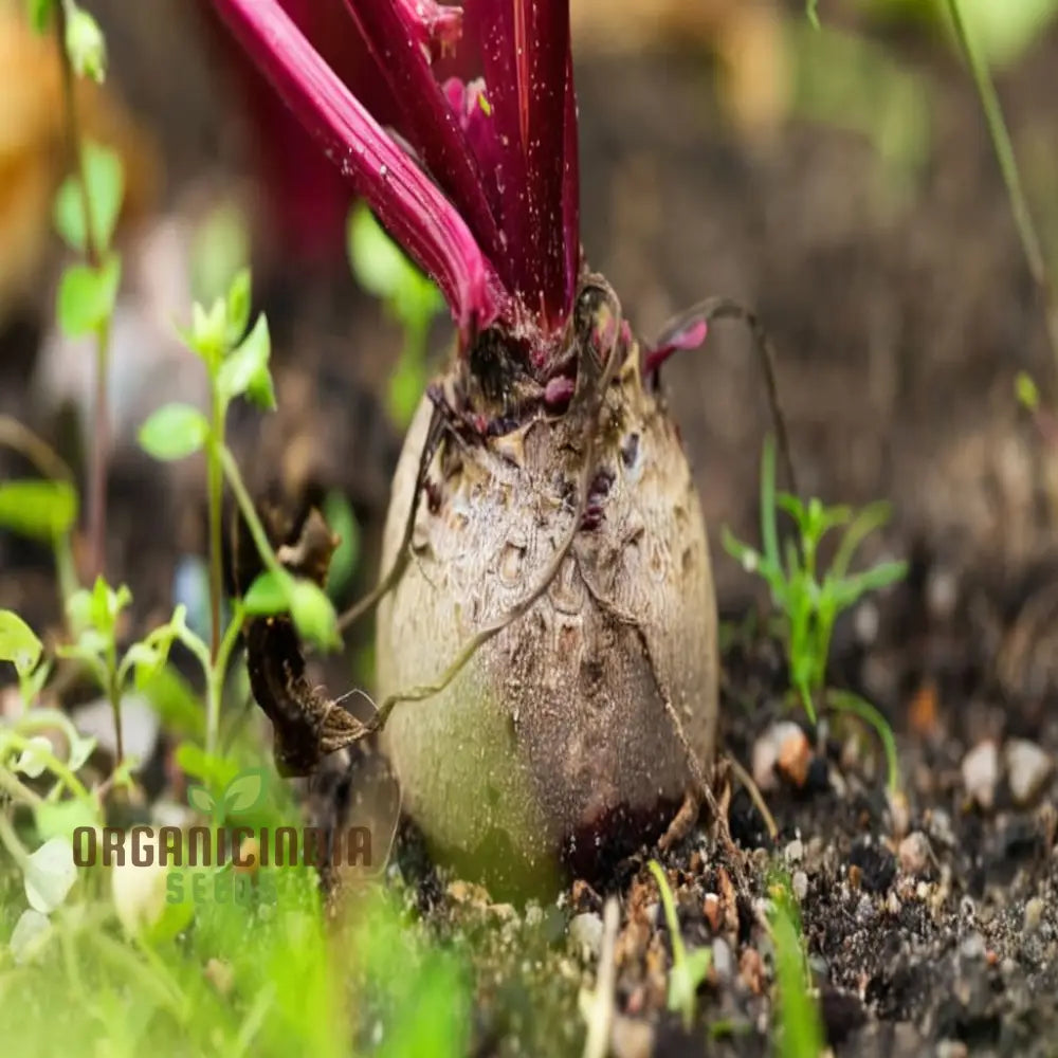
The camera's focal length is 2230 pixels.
Prompt: real length of the green seedling located at [207, 435]? Answer in millimetres. Reply in plain English.
Response: Around 71mm long.

Prompt: real length of the beet root bulb? Answer in millimetres. Reply in plain English.
Response: Around 85mm long.

Prompt: Would a 120mm slot accommodate the beet root bulb widthwise?
Response: Yes

Prompt: What gripper opening do I need for the small pebble located at [781, 755]? Answer in millimetres. Reply in plain English.
Response: Looks like 10mm.

